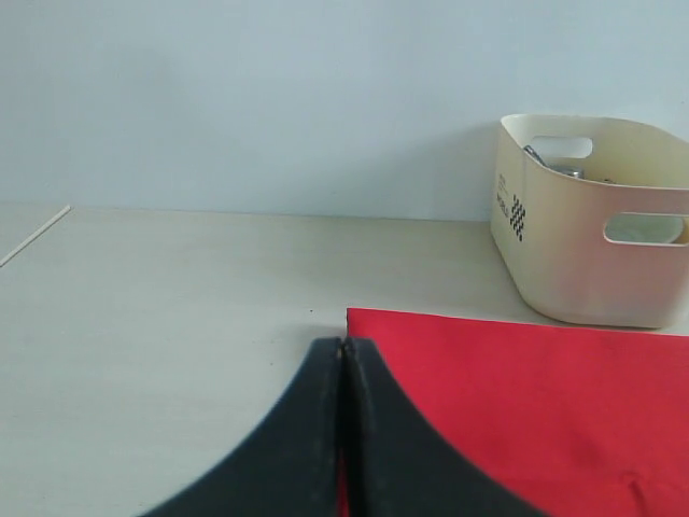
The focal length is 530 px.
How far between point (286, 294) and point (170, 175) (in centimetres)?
25.0

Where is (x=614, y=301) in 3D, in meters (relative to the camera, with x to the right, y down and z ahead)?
(0.242, 0.059, 0.478)

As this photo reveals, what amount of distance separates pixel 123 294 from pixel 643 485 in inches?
17.84

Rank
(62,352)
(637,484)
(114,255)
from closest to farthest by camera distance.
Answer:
1. (637,484)
2. (62,352)
3. (114,255)

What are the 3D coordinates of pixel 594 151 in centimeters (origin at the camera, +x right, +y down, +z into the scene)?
(31.0, -10.2, 65.7)

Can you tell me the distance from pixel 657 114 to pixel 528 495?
0.50m

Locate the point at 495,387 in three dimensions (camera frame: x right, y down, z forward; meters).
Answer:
(0.117, 0.117, 0.407)

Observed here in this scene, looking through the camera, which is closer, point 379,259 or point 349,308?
point 349,308

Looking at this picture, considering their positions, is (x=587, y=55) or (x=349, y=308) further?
(x=587, y=55)

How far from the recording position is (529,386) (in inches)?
15.94

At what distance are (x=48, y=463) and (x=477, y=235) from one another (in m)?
0.49

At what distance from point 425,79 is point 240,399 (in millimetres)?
403

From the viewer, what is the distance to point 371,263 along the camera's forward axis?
1.926 ft

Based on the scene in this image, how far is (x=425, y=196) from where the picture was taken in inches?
26.67

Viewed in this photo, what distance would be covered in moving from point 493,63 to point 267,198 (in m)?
0.31

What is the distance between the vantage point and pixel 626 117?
0.63 meters

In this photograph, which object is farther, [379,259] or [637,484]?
[379,259]

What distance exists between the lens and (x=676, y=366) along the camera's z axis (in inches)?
16.78

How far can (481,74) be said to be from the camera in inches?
23.83

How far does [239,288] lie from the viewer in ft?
1.76

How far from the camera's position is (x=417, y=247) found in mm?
623

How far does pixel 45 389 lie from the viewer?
40.5cm

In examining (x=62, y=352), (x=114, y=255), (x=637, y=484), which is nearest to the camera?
(x=637, y=484)
